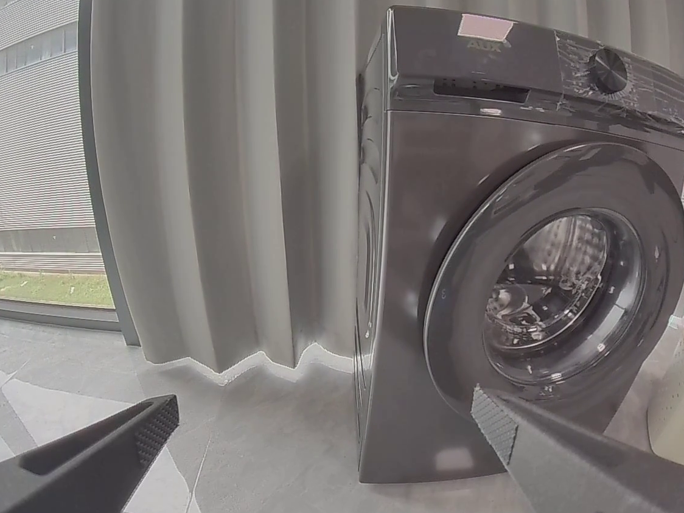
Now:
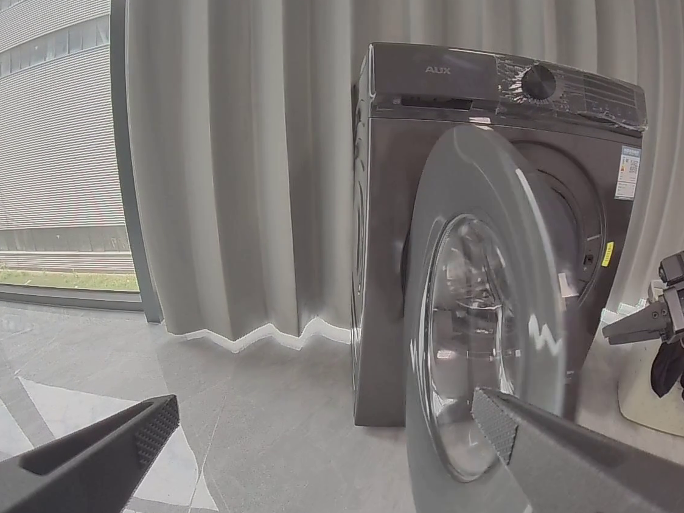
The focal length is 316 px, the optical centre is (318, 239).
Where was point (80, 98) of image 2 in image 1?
[50, 97]
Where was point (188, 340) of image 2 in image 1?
[170, 369]
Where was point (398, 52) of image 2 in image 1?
[431, 21]
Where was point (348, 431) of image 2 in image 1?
[351, 487]
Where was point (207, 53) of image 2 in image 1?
[181, 37]
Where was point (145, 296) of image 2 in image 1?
[122, 318]
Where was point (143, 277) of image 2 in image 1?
[119, 298]
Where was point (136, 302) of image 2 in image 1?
[114, 321]
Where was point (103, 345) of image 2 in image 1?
[77, 373]
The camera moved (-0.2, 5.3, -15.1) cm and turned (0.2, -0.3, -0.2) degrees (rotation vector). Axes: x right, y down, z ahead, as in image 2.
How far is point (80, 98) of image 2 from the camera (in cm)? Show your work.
In image 1: (50, 97)
Lens distortion: too large to triangulate
Depth ≈ 101.5 cm
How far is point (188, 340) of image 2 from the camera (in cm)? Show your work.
In image 1: (170, 369)
Lens distortion: too large to triangulate
Depth ≈ 108.5 cm
